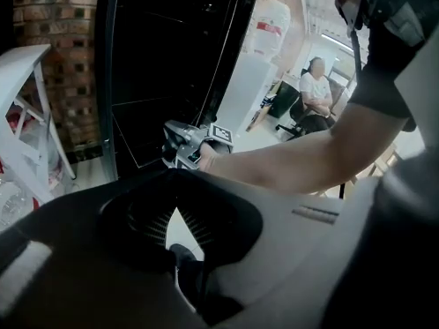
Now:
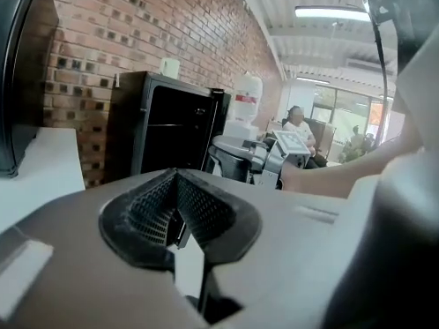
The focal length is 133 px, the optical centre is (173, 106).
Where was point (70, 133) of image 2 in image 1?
[42, 47]
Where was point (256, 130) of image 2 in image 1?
[274, 72]
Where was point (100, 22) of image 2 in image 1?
out of view
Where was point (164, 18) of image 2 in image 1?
out of view
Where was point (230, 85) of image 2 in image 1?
hidden
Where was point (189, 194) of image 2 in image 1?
on the gripper
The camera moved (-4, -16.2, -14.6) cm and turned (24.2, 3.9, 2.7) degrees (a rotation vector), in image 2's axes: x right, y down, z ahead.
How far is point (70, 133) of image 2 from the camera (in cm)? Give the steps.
In image 1: (42, 47)
Lens distortion: too large to triangulate
Estimated depth ≈ 50.7 cm
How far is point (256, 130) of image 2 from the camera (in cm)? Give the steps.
In image 1: (274, 72)
Lens distortion: too large to triangulate
Estimated depth ≈ 115.9 cm
